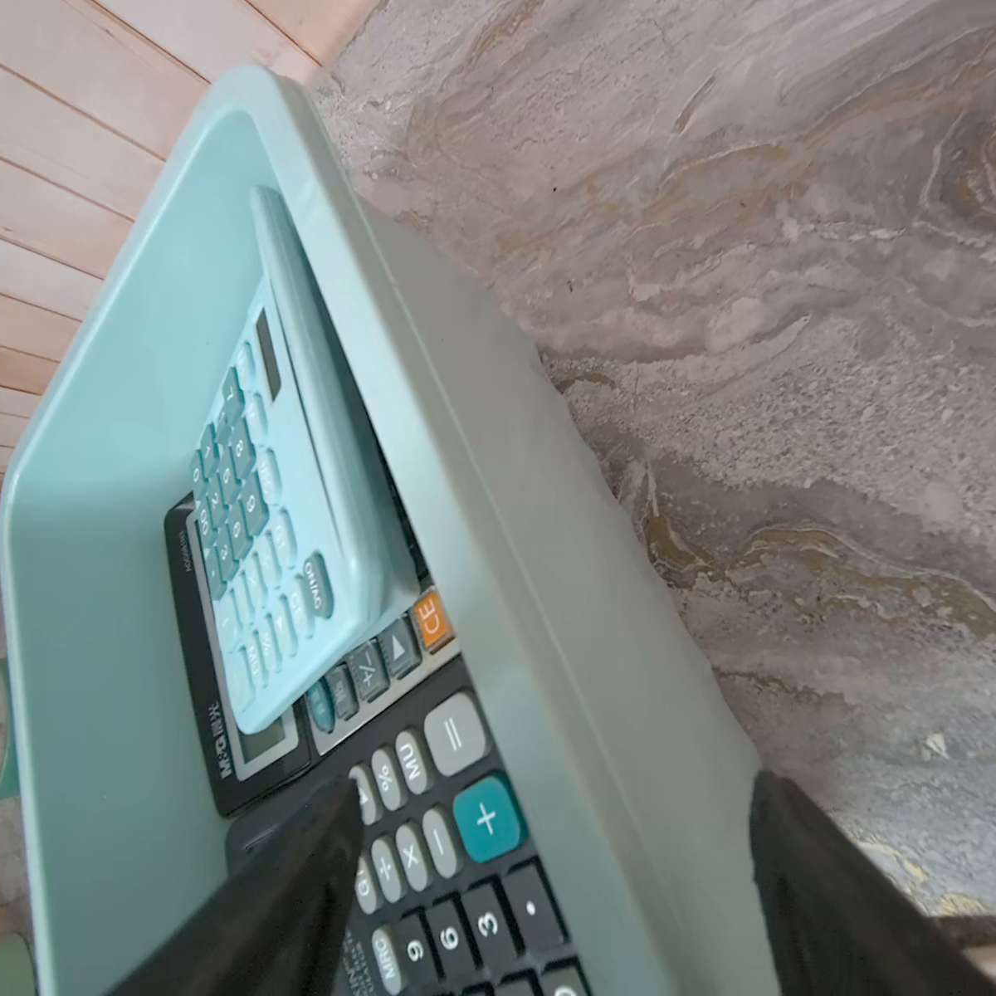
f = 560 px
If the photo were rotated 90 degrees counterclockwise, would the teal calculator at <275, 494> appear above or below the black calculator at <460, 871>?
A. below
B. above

A.

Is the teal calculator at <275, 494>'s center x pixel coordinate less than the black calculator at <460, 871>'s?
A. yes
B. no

A.

